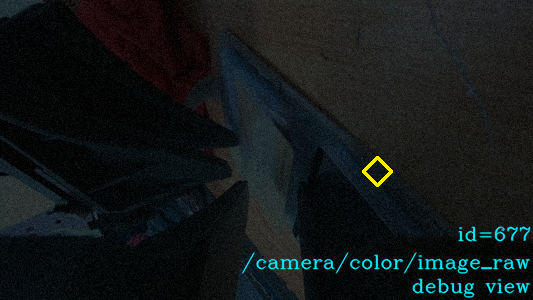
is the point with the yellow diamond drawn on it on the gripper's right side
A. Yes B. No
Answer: A
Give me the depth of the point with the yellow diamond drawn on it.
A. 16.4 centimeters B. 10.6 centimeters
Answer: B
